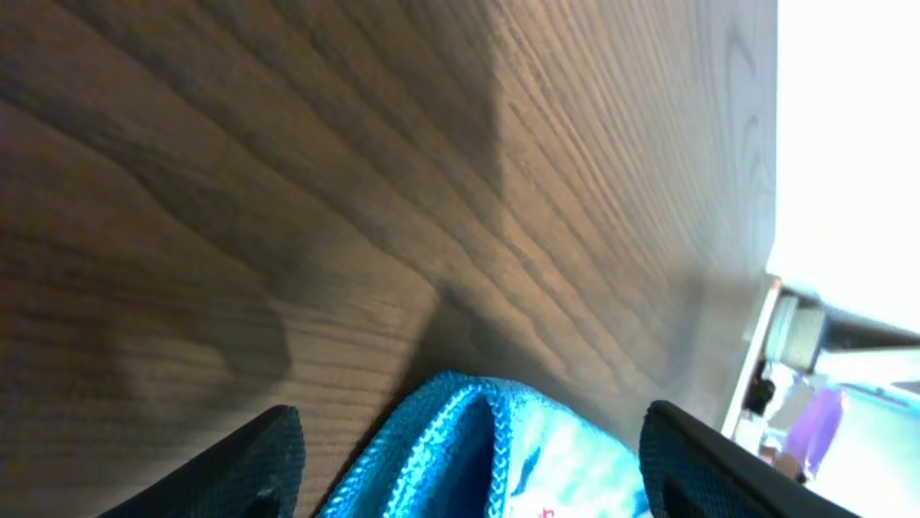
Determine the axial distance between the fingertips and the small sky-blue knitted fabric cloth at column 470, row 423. 3.0 centimetres
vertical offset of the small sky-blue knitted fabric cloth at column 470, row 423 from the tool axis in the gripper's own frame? 3.0 centimetres down
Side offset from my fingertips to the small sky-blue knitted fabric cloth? 0.3 centimetres to the right
